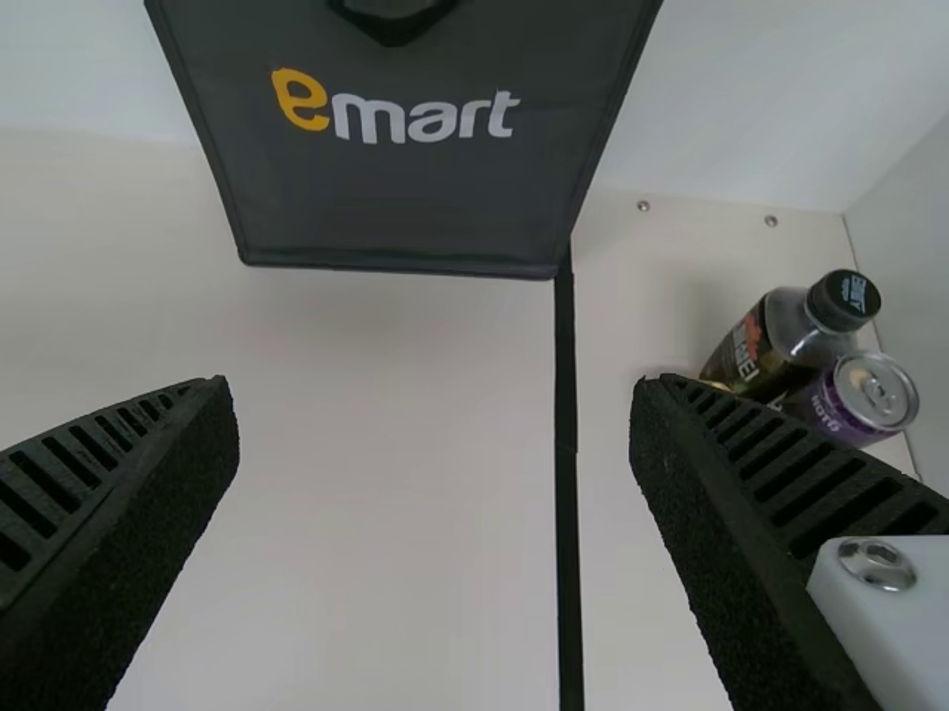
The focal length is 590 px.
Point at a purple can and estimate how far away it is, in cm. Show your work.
Position in the image: (862, 400)
Endpoints: (828, 369), (880, 439)
Apparent size = sqrt((880 - 828)^2 + (439 - 369)^2) = 87 px
Physical size: about 5.1 cm
Distance = focal length * physical size / apparent size = 590 * 5.1 / 87 = 34.6 cm
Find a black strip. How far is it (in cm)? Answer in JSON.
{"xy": [565, 336], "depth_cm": 52.7}
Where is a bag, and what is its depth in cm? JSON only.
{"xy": [380, 134], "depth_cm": 37.6}
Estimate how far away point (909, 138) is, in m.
0.536
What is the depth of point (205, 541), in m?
0.422
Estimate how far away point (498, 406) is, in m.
0.490
